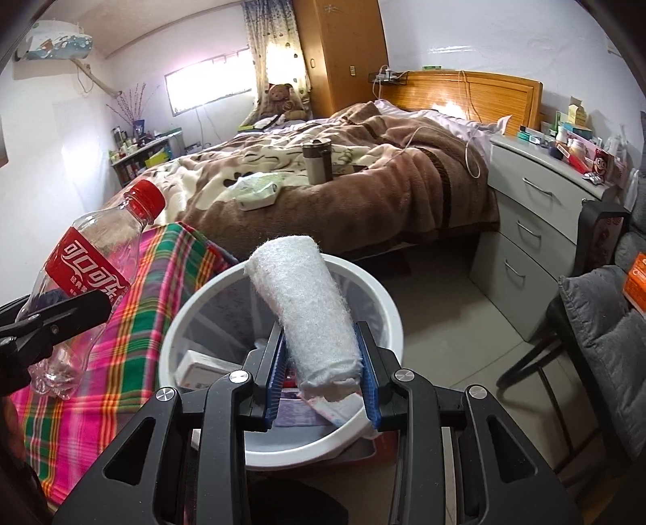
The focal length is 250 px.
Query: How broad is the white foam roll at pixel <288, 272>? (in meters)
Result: Approx. 0.031 meters.
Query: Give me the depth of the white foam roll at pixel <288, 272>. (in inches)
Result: Approx. 4.9 inches.
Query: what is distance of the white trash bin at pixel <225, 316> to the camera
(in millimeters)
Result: Approx. 309 millimeters.
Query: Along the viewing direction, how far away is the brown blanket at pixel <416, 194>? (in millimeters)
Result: Approx. 612 millimeters.
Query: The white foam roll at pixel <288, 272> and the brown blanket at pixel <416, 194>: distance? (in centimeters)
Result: Approx. 59.6 centimeters.
